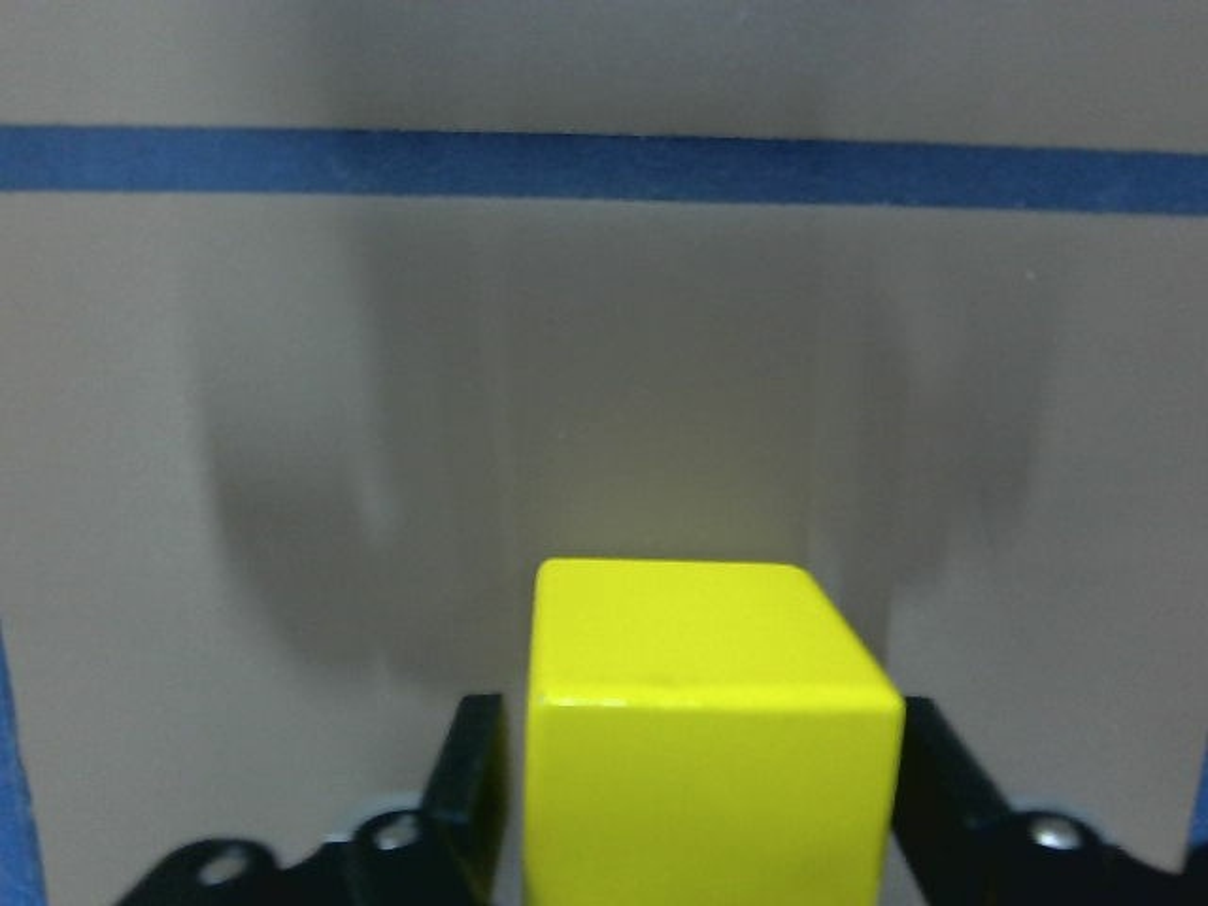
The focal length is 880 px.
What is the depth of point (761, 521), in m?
0.17
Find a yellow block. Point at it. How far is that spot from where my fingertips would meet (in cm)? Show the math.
Where the fingertips would meet: at (683, 665), depth ≈ 15.9 cm
Yellow block: at (710, 754), depth ≈ 11.8 cm
Ahead = object depth - fingertip depth = 11.8 - 15.9 = -4.1 cm
Right of the fingertips ≈ 0.1 cm
Down from the fingertips ≈ 0.2 cm
Total distance = √(ahead² + right² + down²) = √((-4.1)² + 0.1² + 0.2²) = 4.1 cm
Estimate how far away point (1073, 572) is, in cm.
17.6
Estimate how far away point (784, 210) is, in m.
0.15
